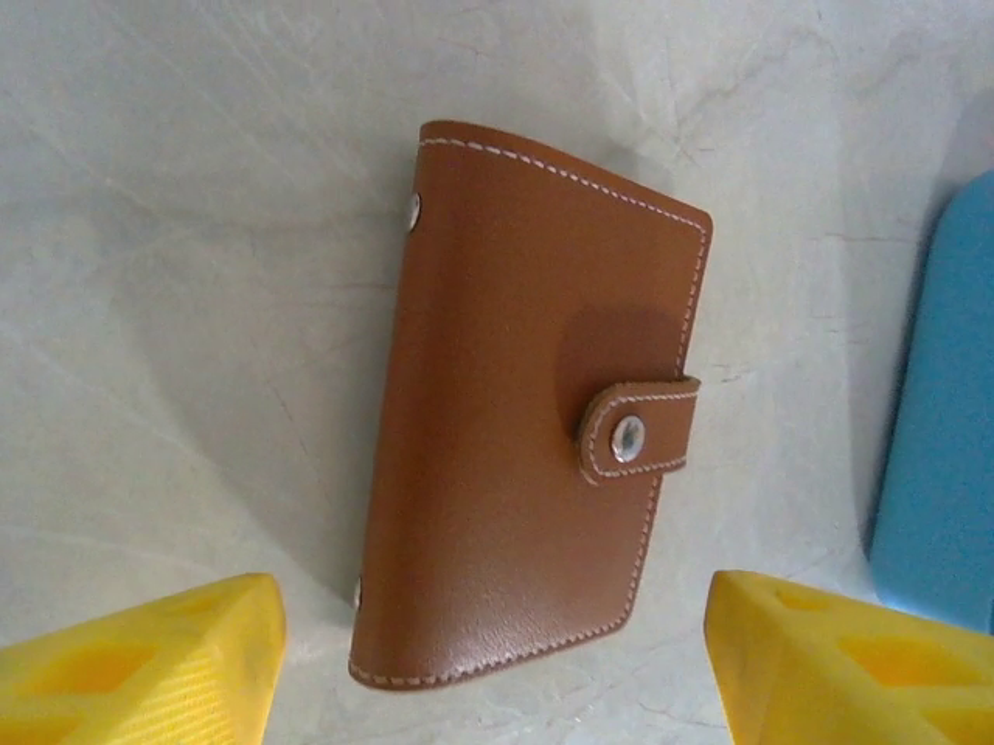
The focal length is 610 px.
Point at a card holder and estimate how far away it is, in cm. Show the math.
Position in the image: (528, 421)
Opposite edges: (502, 668), (573, 157)
Size in pixels = √((573 - 502)² + (668 - 157)²) = 516 px
Actual size ≈ 10.3 cm
Depth = focal length × actual size / size in pixels = 610 × 10.3 / 516 = 12.2 cm
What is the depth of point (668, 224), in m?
0.132
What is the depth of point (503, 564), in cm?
12.0
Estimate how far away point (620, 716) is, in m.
0.182
